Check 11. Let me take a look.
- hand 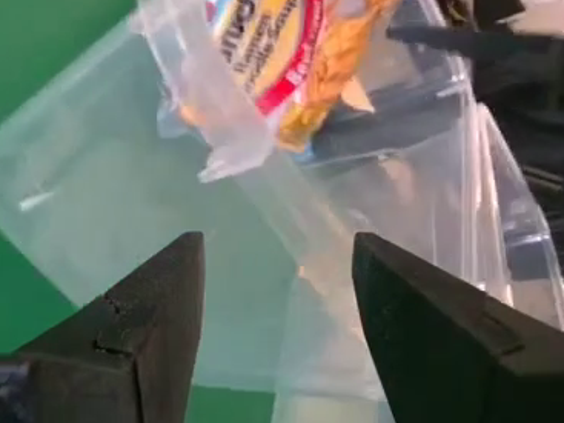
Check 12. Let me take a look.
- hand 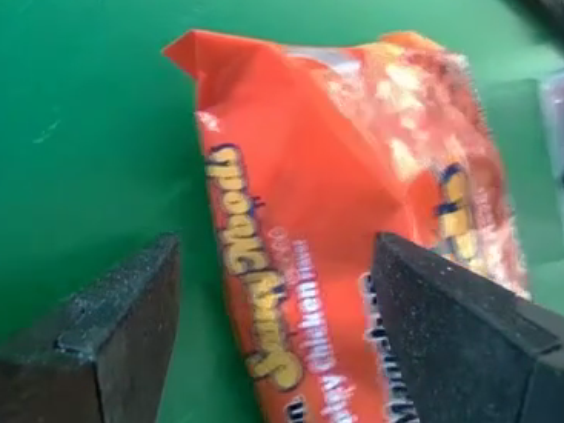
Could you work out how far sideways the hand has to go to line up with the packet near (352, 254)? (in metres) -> 0.016 m right
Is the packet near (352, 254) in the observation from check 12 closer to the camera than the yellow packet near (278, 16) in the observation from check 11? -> yes
